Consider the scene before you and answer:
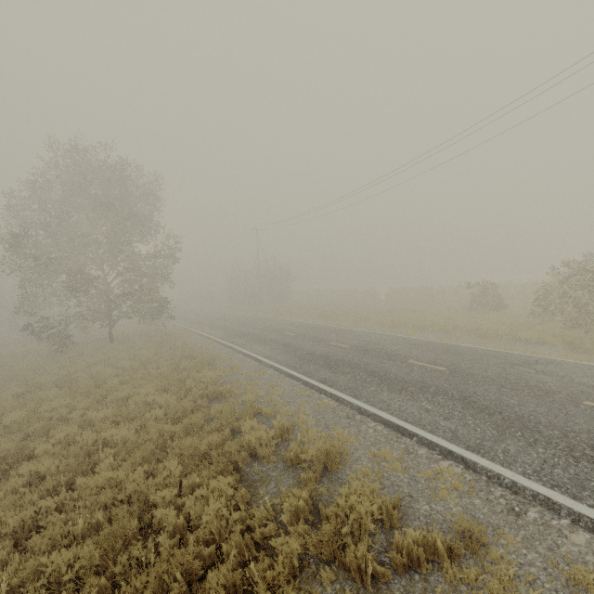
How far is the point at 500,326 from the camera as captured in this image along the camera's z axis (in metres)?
15.8

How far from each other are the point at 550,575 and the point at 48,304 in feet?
91.4

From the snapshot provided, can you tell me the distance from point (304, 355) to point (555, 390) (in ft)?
28.7

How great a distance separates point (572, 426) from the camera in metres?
6.11

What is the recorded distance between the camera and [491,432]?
20.6ft

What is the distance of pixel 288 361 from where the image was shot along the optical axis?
43.5 feet

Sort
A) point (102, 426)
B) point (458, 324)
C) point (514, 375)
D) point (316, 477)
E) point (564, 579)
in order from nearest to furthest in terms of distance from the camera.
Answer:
point (564, 579)
point (316, 477)
point (102, 426)
point (514, 375)
point (458, 324)

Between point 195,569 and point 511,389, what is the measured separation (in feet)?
27.3

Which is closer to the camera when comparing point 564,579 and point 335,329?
point 564,579

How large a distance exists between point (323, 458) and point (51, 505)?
17.2 feet

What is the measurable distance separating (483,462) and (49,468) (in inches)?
377

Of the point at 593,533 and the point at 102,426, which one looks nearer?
the point at 593,533

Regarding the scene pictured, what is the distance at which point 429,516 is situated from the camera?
182 inches

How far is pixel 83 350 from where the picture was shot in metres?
20.8

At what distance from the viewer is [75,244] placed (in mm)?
22672

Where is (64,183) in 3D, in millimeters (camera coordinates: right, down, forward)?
(-14800, -7238, 18906)

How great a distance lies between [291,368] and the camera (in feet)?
40.1

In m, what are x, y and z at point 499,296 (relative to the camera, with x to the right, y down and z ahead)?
(13.67, -0.03, 20.02)

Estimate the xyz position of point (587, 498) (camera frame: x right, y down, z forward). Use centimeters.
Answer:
(433, 301, 443)

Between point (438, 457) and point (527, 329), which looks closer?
point (438, 457)

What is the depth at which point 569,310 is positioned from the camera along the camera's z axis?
13805 millimetres

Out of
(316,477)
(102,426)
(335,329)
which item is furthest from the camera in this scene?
(335,329)
